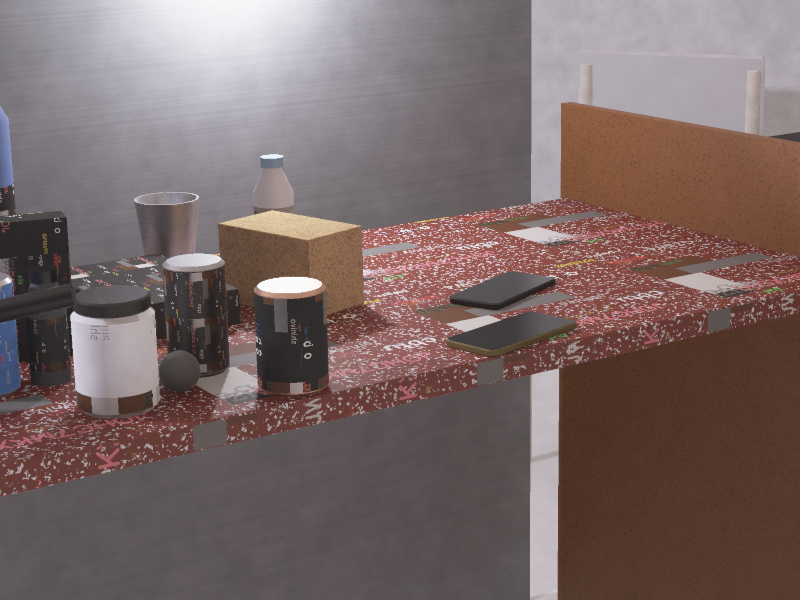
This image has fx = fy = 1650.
what is distance of the cup at pixel (167,222) to the camera
Use meters. A rough figure will do.
2.1 m
what is distance of the box at pixel (294,255) to the camera
Use meters. A rough figure will do.
2.0 m
what is distance of the jar at pixel (115,351) to the camera
Use meters. A rough figure will do.
1.6 m
what is distance of the can at pixel (291,336) to the camera
Use meters. A rough figure will do.
1.7 m
what is distance of the surface at (242,202) to the camera
Use meters. A rough figure will do.
2.4 m
what is distance of the surface at (97,403) to the camera
Use meters. A rough figure will do.
1.6 m
Which lies at the greater depth: the surface at (23,321) or the surface at (123,482)?
the surface at (123,482)
